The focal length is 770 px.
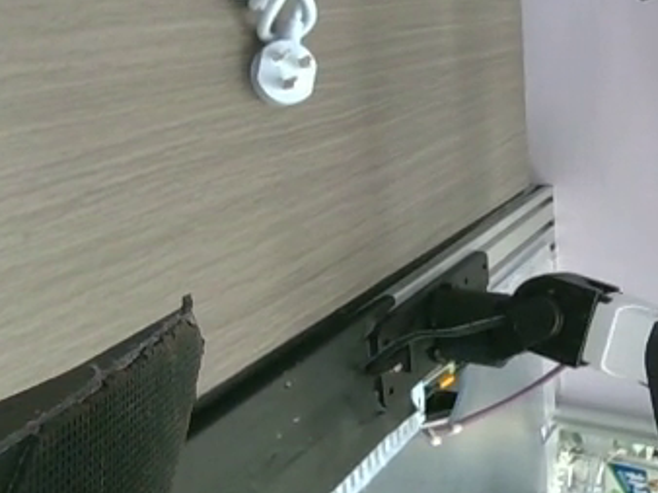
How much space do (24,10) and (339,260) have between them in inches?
10.66

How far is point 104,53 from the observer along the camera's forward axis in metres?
0.372

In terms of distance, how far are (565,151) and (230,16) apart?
0.527m

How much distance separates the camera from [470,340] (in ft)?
2.015

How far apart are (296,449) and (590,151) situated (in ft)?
1.662

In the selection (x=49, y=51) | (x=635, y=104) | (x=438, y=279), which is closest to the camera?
(x=49, y=51)

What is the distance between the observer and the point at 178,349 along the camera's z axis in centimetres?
13.5

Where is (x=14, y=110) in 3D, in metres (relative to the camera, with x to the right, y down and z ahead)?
(-0.130, -0.058, 0.340)

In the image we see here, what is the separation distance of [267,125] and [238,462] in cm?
20.2

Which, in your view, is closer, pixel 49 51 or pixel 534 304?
pixel 49 51

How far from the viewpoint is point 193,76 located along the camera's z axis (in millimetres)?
418

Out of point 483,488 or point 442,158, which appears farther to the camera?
point 483,488

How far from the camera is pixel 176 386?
135 millimetres

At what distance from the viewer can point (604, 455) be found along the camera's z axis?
0.965 m

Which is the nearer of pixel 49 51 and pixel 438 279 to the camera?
pixel 49 51

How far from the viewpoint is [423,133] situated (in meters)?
0.631

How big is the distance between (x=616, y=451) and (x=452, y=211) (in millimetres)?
479

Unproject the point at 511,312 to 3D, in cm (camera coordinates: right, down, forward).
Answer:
(14.1, 5.1, 58.0)

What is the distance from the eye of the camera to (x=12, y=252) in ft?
1.135

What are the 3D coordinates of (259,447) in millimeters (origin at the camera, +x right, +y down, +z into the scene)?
(-41, 124, 489)

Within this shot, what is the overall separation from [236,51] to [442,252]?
302mm

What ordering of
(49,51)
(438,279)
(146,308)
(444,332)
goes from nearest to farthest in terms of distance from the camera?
1. (49,51)
2. (146,308)
3. (444,332)
4. (438,279)

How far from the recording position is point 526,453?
887 millimetres
